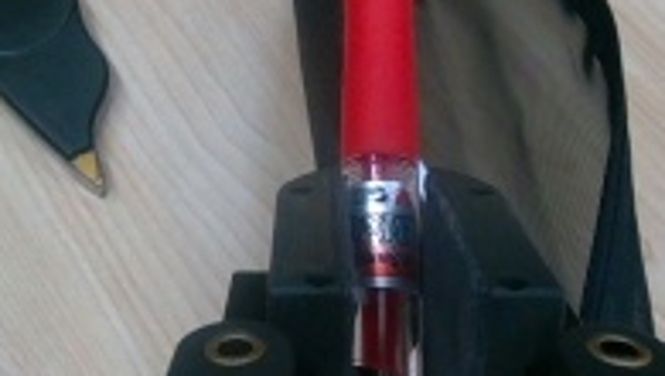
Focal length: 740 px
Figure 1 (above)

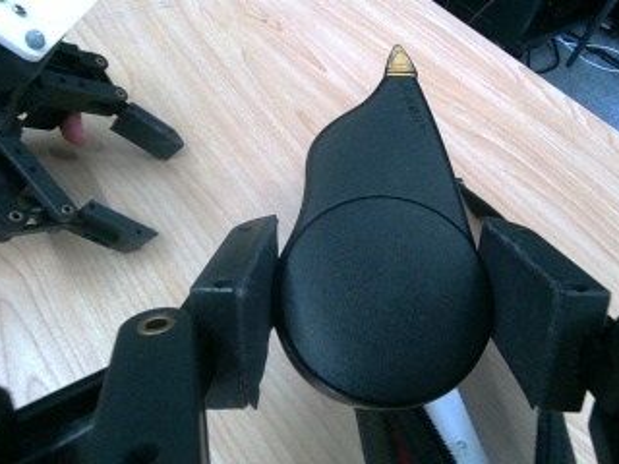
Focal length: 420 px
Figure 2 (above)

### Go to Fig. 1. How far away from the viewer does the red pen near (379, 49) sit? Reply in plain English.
Depth: 5.3 in.

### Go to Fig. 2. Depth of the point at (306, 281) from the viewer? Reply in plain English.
That's 3.2 in.

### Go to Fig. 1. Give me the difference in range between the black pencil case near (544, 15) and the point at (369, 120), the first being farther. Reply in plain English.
4.6 in behind.

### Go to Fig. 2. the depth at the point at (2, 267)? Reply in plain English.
9.5 in or so.

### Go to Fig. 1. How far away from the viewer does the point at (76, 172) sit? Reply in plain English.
9.8 in.

